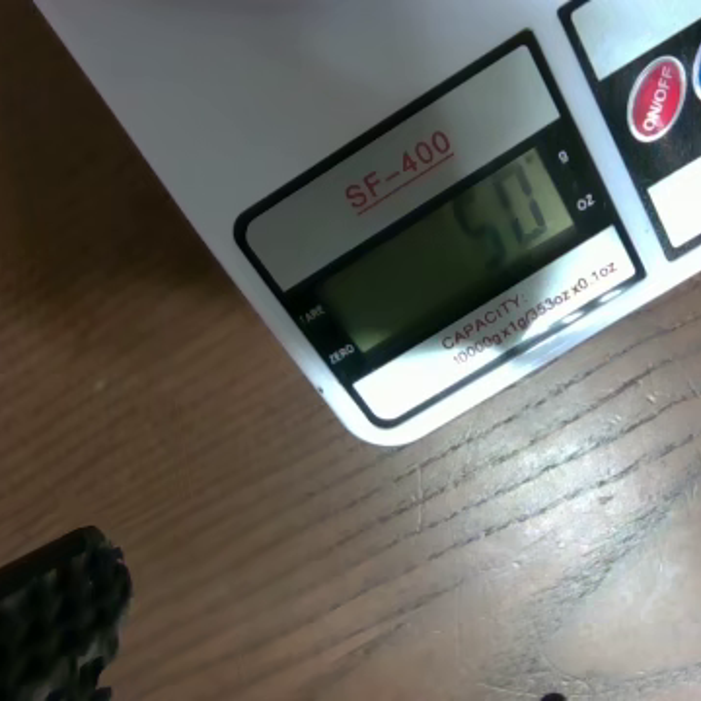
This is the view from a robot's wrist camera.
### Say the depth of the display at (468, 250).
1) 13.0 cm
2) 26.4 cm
1) 13.0 cm

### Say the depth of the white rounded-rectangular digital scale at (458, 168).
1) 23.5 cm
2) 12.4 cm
2) 12.4 cm

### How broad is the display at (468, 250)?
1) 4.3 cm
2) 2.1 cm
2) 2.1 cm

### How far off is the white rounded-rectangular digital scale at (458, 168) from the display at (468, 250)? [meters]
0.017 m

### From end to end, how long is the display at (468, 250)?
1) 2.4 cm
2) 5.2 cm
2) 5.2 cm

